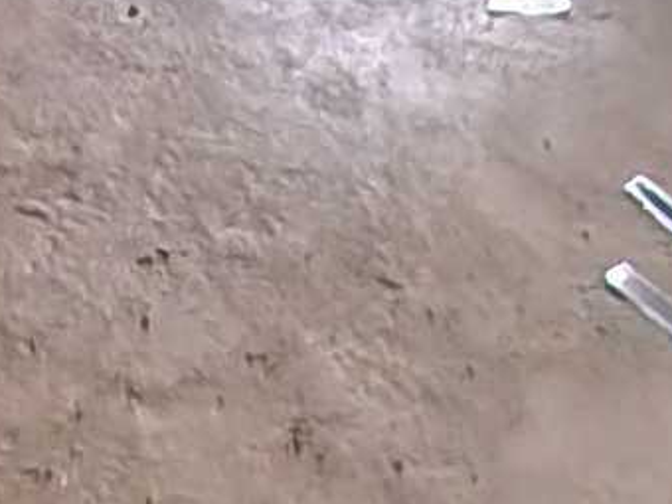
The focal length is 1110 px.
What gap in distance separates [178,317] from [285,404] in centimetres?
7.6

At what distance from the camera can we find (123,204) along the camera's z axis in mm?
615

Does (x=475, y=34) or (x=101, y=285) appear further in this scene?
(x=475, y=34)

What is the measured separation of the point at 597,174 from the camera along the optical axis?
0.655 m

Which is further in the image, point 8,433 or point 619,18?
point 619,18

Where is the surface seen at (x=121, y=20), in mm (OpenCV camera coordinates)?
(-140, -151, 717)

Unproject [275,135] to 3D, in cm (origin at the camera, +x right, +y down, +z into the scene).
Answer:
(-3.5, -6.8, 64.3)

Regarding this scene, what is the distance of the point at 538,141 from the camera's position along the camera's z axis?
65.7cm

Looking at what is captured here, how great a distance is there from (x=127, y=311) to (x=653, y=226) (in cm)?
29.8

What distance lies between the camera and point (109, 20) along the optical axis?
718 mm

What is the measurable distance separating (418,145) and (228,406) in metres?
0.197

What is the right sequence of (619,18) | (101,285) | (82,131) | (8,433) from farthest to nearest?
(619,18) → (82,131) → (101,285) → (8,433)

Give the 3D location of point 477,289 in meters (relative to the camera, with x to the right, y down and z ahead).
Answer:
(0.075, 0.020, 0.594)

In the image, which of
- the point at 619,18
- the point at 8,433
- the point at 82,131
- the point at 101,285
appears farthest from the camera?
the point at 619,18

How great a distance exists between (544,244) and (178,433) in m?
0.226

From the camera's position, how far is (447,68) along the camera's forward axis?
0.681 m

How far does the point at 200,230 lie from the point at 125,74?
0.132 meters

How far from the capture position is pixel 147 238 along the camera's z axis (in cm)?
60.3

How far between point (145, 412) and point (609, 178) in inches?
12.03

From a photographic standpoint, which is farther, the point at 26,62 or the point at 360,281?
the point at 26,62

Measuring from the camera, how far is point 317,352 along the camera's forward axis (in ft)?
1.848

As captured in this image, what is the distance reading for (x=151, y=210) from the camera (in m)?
0.613

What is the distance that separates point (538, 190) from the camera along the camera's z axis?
2.078 feet
